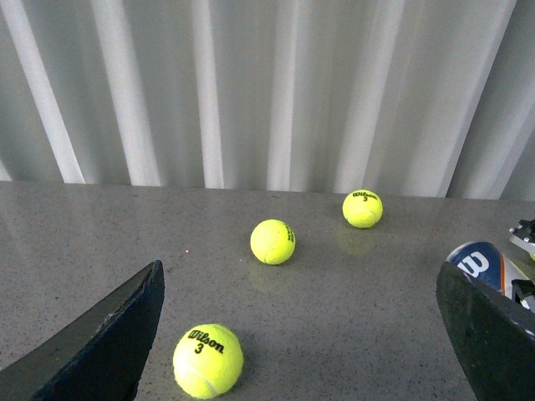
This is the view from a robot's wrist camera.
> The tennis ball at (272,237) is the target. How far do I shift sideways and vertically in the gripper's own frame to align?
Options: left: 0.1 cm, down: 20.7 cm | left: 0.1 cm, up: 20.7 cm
left: 0.1 cm, down: 20.7 cm
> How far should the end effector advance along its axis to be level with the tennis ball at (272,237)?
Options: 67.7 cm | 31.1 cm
31.1 cm
